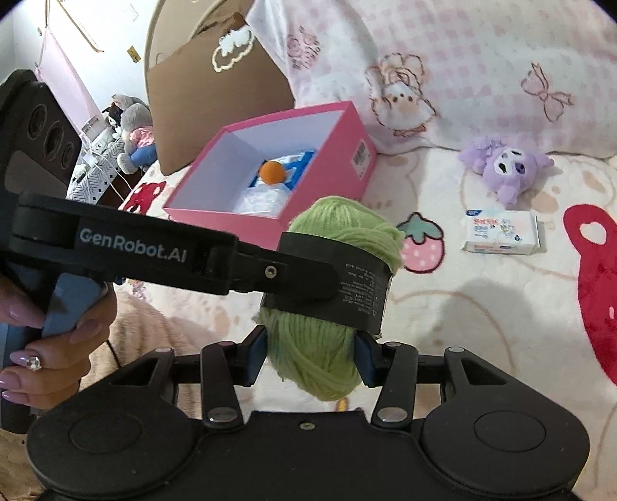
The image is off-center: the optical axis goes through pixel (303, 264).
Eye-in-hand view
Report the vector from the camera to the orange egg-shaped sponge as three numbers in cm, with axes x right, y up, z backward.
[-5.2, 14.6, -43.1]
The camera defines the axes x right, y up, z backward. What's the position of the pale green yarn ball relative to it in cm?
[0.2, -3.7, -12.0]
